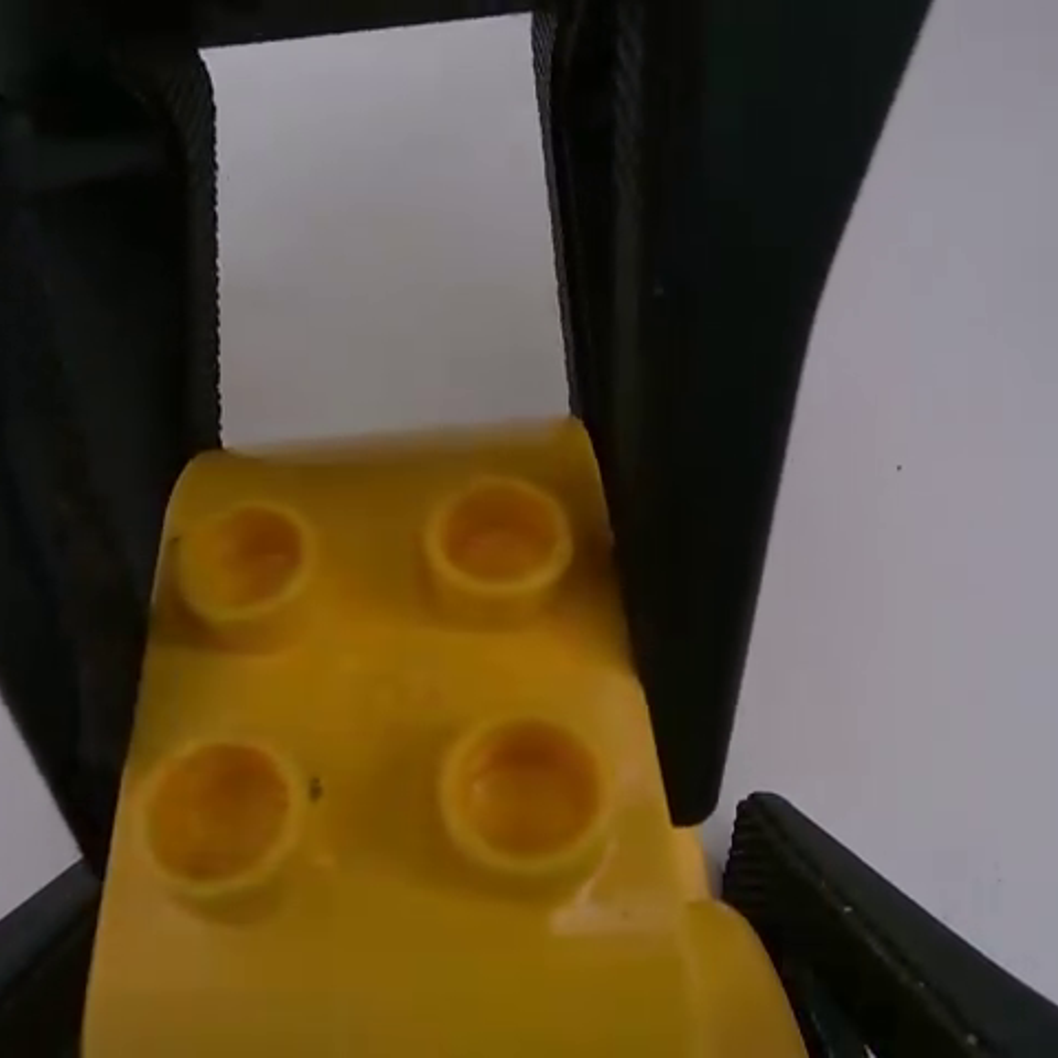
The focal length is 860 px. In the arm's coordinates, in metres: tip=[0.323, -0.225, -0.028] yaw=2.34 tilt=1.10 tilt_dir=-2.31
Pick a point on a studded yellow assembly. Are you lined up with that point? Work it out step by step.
Studded yellow assembly: pixel (397, 686)
Going straight down, the gripper lands at: (461, 849)
Offset right in the picture ≈ 0.002 m
Offset up in the picture ≈ -0.005 m (as if seen from straight overhead; perspective puts the point's pixel above the landing spot)
Picture right, in the arm's axes = (cos(yaw), sin(yaw)) = (cos(2.34), sin(2.34)) = (-0.696, 0.718)
Picture up, in the arm's axes = (-sin(yaw), cos(yaw)) = (-0.718, -0.696)
Move = offset right · picture right + offset up · picture up = 0.002 · (-0.696, 0.718) + (-0.005) · (-0.718, -0.696) = (0.002, 0.005) m
New position = tip + move = (0.323, -0.225) + (0.002, 0.005) = (0.325, -0.220) m
Distance to move = √(0.002² + 0.005²) = 0.005 m
Lined up (within 0.02 m)? 0.005 < 0.02, so yes
